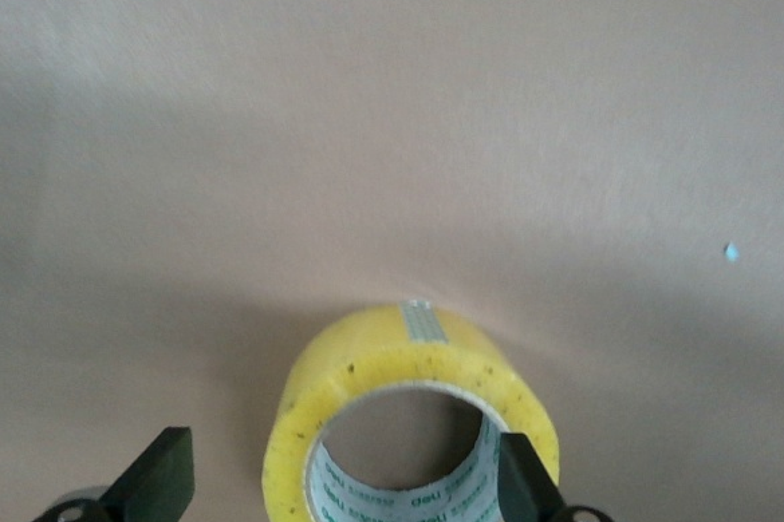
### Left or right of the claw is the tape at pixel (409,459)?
Right.

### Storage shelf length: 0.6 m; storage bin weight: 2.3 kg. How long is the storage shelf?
The storage shelf is 0.6 m long.

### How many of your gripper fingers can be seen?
Two

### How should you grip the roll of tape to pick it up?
Pinch its wall firmly, from inside and outside

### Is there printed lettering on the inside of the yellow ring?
Yes, there is printed lettering on the inside of it.

